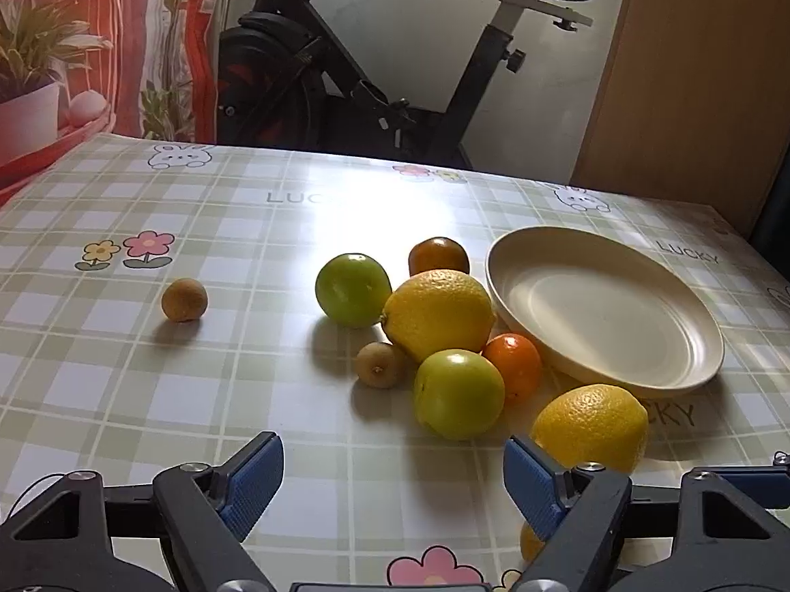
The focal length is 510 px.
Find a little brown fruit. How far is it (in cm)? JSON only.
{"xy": [379, 365], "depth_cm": 26.9}
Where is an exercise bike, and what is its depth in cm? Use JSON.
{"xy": [314, 35], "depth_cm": 108.8}
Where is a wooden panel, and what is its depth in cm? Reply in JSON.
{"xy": [703, 33], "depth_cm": 53.6}
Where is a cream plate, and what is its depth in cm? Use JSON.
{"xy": [604, 309], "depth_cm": 37.6}
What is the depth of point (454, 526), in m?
0.220
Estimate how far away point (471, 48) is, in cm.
125.3
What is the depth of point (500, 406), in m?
0.250
